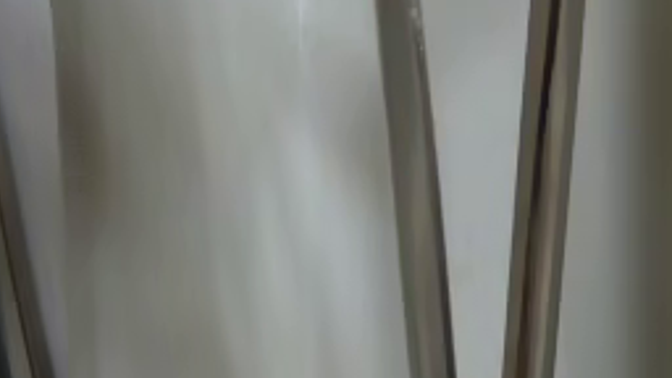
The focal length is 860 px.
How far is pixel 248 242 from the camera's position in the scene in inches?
5.95

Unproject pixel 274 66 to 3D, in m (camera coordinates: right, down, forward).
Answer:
(-0.010, -0.021, 0.153)

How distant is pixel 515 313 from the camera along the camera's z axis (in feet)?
0.478

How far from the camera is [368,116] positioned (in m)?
0.154

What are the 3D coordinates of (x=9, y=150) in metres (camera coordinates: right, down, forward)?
(-0.066, -0.008, 0.189)

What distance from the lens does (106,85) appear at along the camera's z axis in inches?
5.07

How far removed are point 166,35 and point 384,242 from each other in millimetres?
51

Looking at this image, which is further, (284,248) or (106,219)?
(284,248)

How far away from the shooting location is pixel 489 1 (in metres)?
0.143

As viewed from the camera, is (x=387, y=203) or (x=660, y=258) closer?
(x=660, y=258)

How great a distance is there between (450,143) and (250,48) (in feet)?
0.123

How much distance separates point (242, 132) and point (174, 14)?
2.3 centimetres

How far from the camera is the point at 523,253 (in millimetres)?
144

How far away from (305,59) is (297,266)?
0.037 m

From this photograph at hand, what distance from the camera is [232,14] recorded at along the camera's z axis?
0.147 meters

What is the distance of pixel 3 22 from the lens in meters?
0.186

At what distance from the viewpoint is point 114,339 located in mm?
130

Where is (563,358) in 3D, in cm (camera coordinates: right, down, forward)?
(3.9, 2.9, 14.3)

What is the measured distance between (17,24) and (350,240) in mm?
83

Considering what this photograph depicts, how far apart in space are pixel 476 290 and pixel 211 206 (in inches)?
1.85
